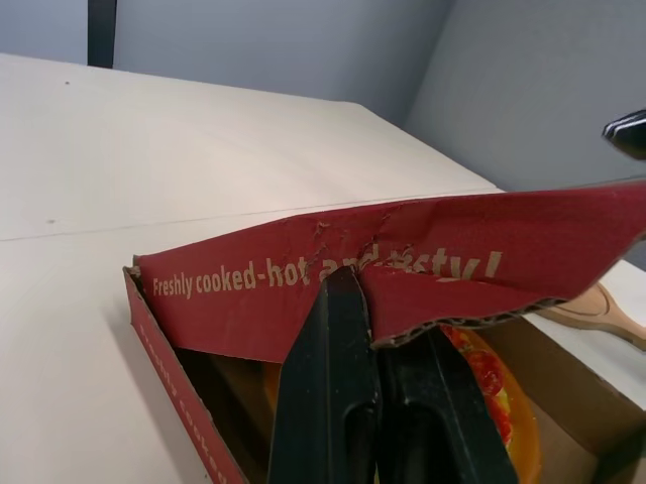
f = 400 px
1. Say which is more distant from the camera: the spot at pixel [538, 339] or the spot at pixel [550, 249].
The spot at pixel [538, 339].
2. What is the distance between the camera and the spot at pixel [406, 218] (millimeters)? Roughly is fine.
90 mm.
3. Ranking the spot at pixel [263, 397] and the spot at pixel [373, 308] by distance from the camera, which comes out farther?
The spot at pixel [263, 397].
4. Check: the spot at pixel [364, 330] nearer than 38 mm to camera? (Y/N)
N.
5. For this image, determine the depth of the spot at pixel [557, 237]. Use millimeters. Roughly is fine.
61 mm.
6. Give the 3D distance separating the spot at pixel [364, 330] and the spot at pixel [373, 308]. Use millimeters. Roughly is fine.
7 mm.
